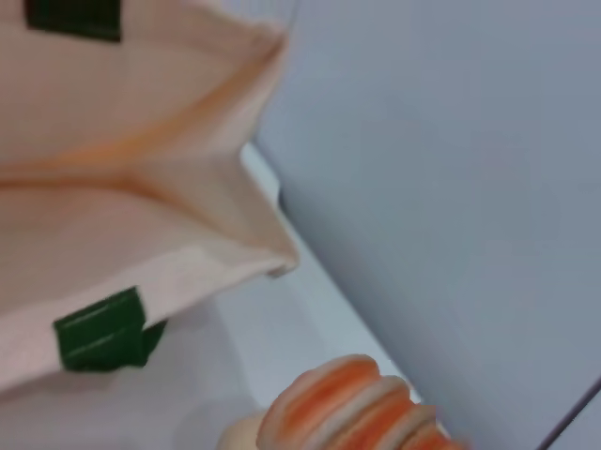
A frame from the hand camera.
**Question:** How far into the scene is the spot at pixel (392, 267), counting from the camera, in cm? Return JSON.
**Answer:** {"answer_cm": 50.1}

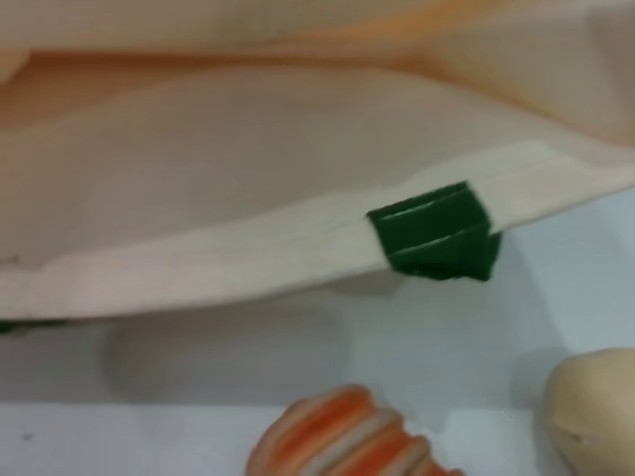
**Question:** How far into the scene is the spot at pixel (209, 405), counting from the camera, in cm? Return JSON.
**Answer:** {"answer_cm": 29.8}

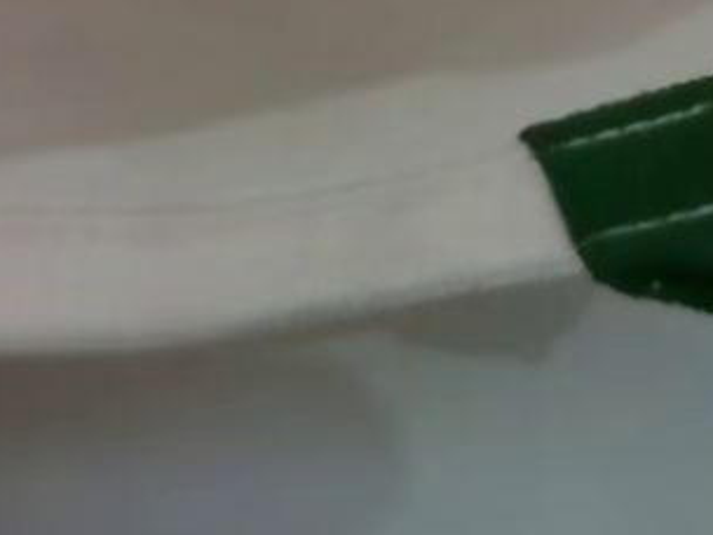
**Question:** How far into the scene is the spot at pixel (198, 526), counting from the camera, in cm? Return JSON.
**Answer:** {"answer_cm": 29.0}

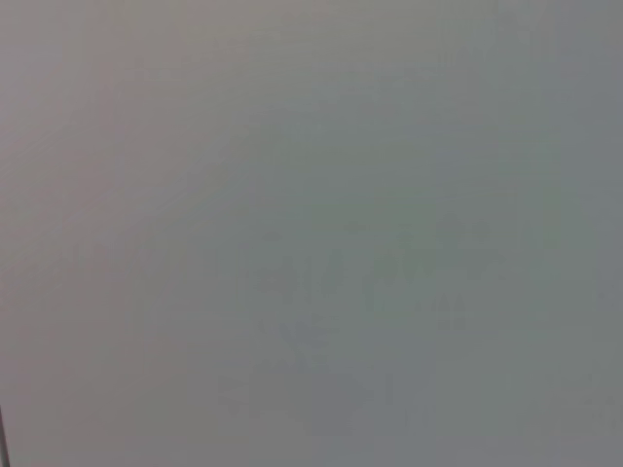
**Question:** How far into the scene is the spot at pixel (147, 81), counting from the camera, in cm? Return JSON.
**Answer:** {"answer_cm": 30.6}

